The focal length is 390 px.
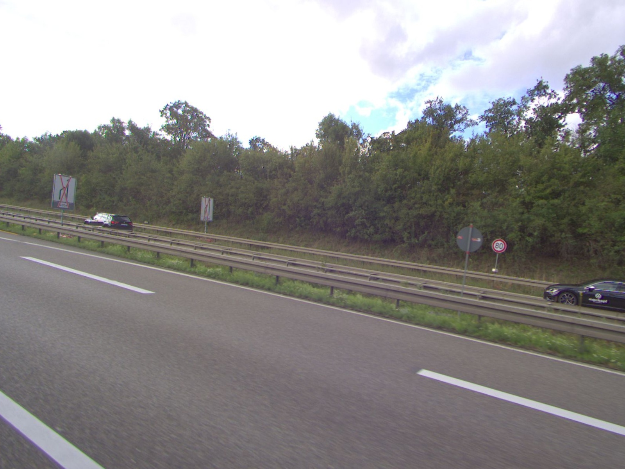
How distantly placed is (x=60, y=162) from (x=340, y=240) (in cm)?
4674

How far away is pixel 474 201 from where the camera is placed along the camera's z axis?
26.4 metres

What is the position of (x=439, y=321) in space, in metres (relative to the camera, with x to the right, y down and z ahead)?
(2.94, 1.93, 8.72)

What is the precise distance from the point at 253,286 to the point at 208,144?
3402 centimetres

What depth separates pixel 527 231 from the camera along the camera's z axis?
23218mm

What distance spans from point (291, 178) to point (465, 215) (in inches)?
628

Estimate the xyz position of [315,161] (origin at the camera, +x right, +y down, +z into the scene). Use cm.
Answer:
(29, -627, 3463)

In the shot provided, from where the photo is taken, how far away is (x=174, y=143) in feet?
178

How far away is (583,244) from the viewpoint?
22.0 metres

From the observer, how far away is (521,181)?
27.2 m

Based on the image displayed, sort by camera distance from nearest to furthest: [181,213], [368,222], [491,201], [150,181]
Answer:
[491,201]
[368,222]
[181,213]
[150,181]

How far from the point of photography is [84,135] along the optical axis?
66208 millimetres

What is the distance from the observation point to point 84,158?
64.7m

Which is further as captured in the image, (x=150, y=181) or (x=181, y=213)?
(x=150, y=181)

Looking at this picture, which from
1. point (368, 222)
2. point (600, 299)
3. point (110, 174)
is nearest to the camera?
point (600, 299)

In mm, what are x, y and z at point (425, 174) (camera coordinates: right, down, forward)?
(8935, -4539, 30114)

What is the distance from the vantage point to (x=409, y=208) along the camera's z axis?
28174mm

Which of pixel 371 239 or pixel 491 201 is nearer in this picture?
pixel 491 201

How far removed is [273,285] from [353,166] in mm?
23518

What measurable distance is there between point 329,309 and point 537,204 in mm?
19565

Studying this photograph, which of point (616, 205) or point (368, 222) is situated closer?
point (616, 205)

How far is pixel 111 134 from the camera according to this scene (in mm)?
60229

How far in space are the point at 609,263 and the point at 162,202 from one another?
39665 millimetres
